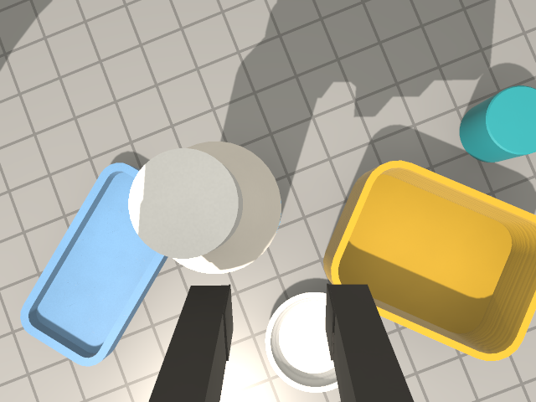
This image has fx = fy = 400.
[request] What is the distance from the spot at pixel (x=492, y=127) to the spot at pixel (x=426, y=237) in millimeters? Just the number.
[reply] 79
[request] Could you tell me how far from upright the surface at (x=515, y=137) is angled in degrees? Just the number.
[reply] 90
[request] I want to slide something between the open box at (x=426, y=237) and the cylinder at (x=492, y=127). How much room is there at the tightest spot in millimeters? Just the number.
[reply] 30
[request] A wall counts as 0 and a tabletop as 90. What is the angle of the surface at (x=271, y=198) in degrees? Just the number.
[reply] 22
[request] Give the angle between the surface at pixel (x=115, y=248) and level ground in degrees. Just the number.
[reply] 0
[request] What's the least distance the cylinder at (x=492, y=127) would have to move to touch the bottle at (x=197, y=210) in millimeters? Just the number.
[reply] 130
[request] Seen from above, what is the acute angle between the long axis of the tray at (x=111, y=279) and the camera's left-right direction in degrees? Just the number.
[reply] 60
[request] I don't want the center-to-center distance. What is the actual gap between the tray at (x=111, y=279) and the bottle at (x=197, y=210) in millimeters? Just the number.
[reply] 10
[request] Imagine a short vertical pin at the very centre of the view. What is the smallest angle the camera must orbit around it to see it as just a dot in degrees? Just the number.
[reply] 3
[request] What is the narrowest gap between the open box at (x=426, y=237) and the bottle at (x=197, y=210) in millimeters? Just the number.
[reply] 37
